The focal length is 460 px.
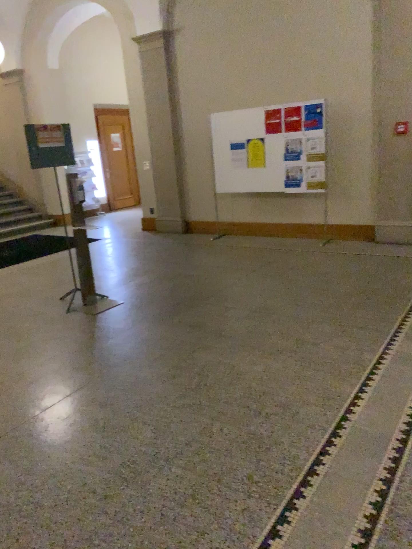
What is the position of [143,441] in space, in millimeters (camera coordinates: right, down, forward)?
(-328, 927, 2447)

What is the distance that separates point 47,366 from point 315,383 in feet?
6.42

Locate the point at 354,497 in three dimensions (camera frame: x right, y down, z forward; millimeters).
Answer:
(639, 983, 1962)

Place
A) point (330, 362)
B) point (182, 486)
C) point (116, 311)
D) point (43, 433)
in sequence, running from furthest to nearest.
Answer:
1. point (116, 311)
2. point (330, 362)
3. point (43, 433)
4. point (182, 486)

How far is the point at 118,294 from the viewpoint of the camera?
498 centimetres

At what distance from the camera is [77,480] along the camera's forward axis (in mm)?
2199

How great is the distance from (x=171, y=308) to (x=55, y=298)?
56.0 inches

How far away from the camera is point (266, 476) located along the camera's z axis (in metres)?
2.12

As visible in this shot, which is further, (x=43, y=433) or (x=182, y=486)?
(x=43, y=433)

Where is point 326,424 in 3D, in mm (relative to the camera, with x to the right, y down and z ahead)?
(653, 842, 2467)

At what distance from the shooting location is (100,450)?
240cm

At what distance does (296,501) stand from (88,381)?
1.70 meters

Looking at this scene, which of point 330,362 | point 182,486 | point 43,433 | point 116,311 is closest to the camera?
point 182,486

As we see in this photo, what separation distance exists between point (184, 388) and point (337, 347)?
1172mm

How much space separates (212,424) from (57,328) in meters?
2.15

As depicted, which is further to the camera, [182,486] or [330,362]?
[330,362]

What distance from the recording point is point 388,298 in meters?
4.14

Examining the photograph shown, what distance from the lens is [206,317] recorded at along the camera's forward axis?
4145 mm

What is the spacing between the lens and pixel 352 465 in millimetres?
2143

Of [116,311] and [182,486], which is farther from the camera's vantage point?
[116,311]

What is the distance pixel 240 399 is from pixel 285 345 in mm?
804

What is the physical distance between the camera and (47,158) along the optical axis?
4.44 metres

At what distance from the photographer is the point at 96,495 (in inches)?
82.4
